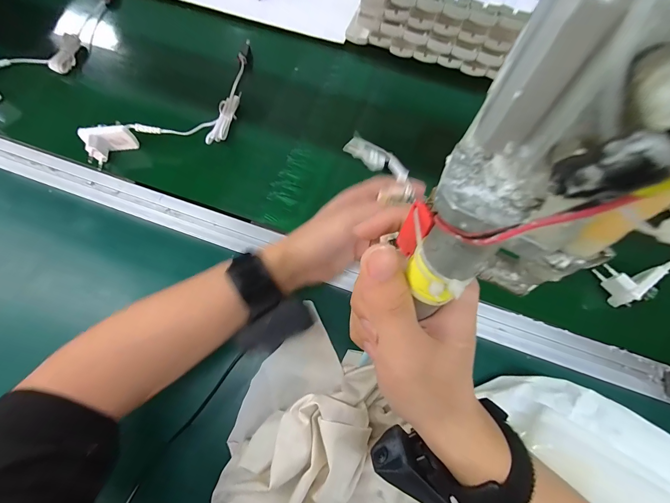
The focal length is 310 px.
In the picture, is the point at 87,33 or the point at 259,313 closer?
the point at 259,313

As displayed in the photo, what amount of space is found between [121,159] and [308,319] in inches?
14.09

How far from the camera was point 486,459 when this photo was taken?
177 mm

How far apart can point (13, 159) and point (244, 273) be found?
424 millimetres

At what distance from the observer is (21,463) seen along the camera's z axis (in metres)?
0.187

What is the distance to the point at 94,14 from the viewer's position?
1.763 ft

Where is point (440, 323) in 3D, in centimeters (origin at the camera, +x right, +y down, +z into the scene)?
(5.3, 3.6, 15.4)

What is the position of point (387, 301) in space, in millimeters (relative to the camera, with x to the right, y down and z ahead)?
(24, 23, 139)

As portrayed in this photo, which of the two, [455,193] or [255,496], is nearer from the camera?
[455,193]

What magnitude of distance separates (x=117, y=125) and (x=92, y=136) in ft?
0.107

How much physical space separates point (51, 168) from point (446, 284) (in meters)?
0.541

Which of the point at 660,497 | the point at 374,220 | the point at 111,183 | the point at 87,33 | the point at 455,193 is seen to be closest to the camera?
the point at 455,193

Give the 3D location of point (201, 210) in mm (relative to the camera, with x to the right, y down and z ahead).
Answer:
(-177, -55, 408)

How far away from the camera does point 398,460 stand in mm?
207

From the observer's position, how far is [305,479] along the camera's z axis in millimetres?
261

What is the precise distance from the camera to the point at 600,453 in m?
0.279

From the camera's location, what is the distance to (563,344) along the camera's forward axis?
0.353 meters

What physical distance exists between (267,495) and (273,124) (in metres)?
0.451

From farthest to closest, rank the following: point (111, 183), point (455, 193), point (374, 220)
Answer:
point (111, 183)
point (374, 220)
point (455, 193)

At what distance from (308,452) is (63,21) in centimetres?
93.8

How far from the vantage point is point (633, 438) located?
27.7 centimetres

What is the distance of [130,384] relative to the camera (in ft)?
0.823
